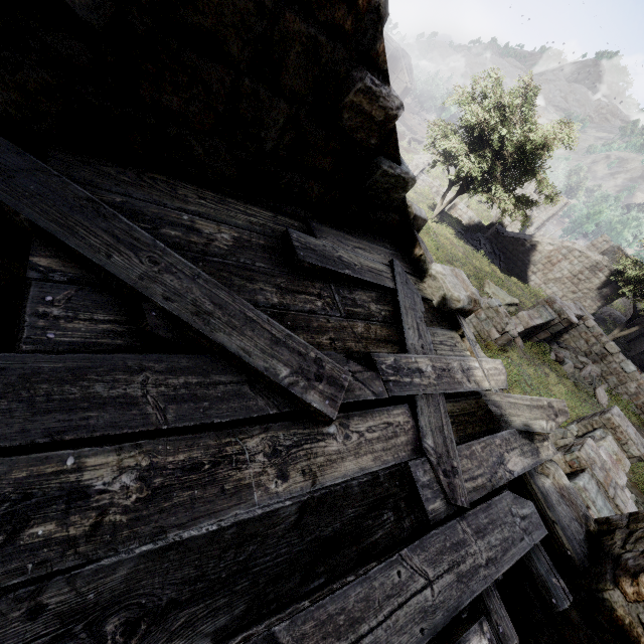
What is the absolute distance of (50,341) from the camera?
4.55 feet

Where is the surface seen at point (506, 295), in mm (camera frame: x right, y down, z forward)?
(11236, -1623, 19594)

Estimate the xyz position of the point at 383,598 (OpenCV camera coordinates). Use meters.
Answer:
(0.30, 1.33, 1.55)

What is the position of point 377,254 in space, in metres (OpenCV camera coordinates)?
(0.66, -0.80, 3.78)

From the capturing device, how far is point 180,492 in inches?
52.5

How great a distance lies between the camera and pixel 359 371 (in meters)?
2.25

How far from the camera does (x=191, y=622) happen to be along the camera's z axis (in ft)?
3.75

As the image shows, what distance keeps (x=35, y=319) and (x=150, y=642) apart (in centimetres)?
131

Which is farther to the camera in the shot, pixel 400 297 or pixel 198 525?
pixel 400 297

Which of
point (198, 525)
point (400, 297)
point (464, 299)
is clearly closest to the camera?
point (198, 525)

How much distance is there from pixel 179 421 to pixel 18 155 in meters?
1.73

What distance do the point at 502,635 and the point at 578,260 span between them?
31.6 metres

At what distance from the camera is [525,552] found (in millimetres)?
2291

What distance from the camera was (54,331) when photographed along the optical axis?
1416mm

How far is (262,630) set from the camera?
48.9 inches

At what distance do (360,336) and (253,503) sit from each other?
5.12 feet

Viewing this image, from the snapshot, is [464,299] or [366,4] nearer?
[366,4]

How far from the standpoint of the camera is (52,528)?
3.51 ft

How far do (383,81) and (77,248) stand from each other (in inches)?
97.4

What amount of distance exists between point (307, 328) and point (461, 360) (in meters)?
1.87

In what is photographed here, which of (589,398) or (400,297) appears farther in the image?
(589,398)

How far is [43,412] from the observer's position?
1.22 m

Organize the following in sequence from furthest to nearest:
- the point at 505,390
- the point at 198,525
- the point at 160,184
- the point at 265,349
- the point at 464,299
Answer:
the point at 505,390, the point at 464,299, the point at 160,184, the point at 265,349, the point at 198,525
